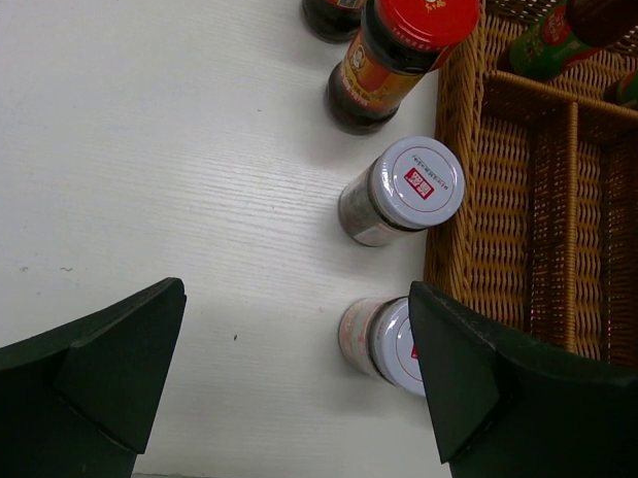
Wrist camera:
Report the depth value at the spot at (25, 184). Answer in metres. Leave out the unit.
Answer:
0.294
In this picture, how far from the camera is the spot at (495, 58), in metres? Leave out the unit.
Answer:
0.405
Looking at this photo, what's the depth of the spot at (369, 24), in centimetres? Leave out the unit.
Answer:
25.3
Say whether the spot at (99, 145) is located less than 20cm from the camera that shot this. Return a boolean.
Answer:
false
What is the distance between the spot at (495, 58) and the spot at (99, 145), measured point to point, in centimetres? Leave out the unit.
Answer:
37.4
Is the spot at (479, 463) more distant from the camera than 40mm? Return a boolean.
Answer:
true
